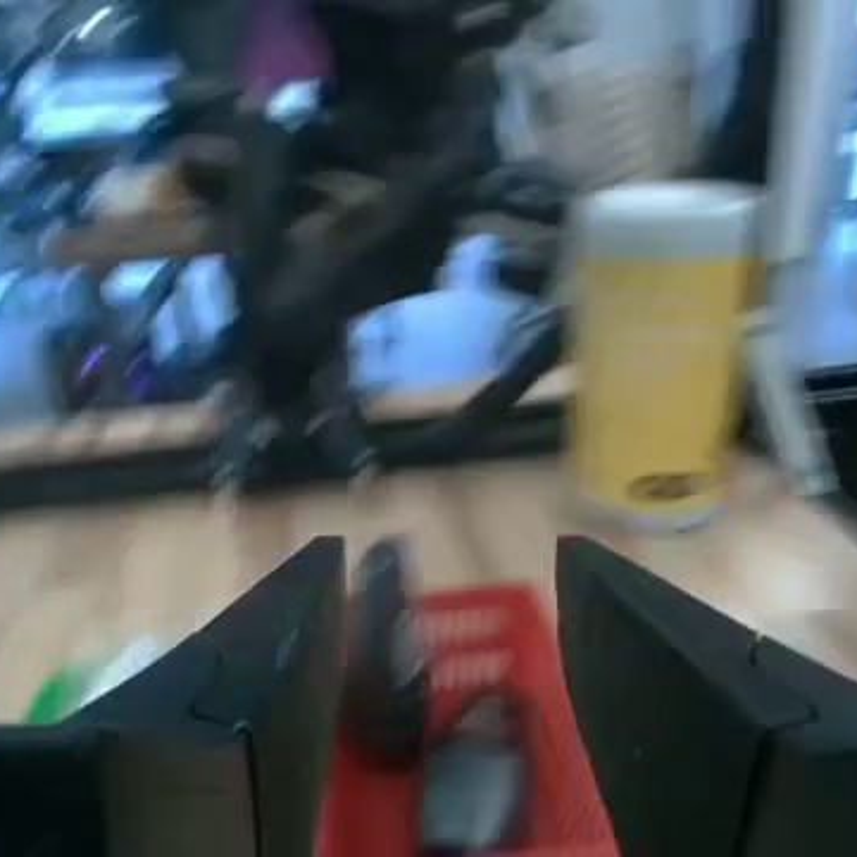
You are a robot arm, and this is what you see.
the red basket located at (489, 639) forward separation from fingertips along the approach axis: 0.234 metres
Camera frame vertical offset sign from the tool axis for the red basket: down
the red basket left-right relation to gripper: right
